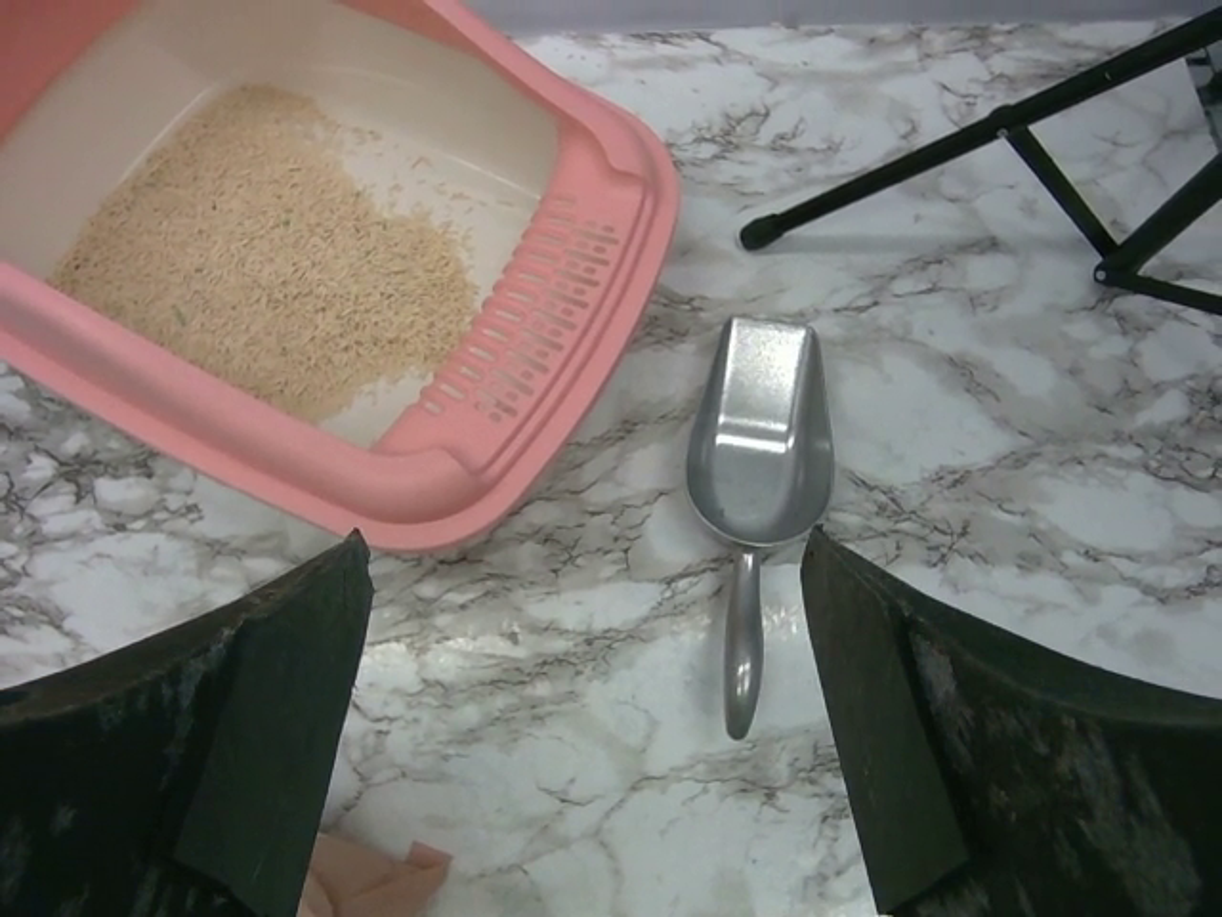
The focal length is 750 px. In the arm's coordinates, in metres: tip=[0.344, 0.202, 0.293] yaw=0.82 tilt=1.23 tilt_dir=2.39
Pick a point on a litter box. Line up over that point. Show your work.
Litter box: pixel (566, 186)
Where the gripper would land: (613, 674)
Error right in the image ≈ -0.021 m
Error up in the image ≈ 0.242 m
Image right, in the arm's axes = (cos(yaw), sin(yaw)) = (cos(0.82), sin(0.82)) = (0.682, 0.731)
Image up, in the arm's axes = (-sin(yaw), cos(yaw)) = (-0.731, 0.682)
Move = error right × image right + error up × image up = -0.021 × (0.682, 0.731) + 0.242 × (-0.731, 0.682) = (-0.191, 0.150) m
Target = tip + move = (0.344, 0.202) + (-0.191, 0.150) = (0.153, 0.352) m
Distance to move = √((-0.191)² + 0.150²) = 0.243 m
Lined up before moving (within 0.02 m)? 0.243 ≥ 0.02, so no
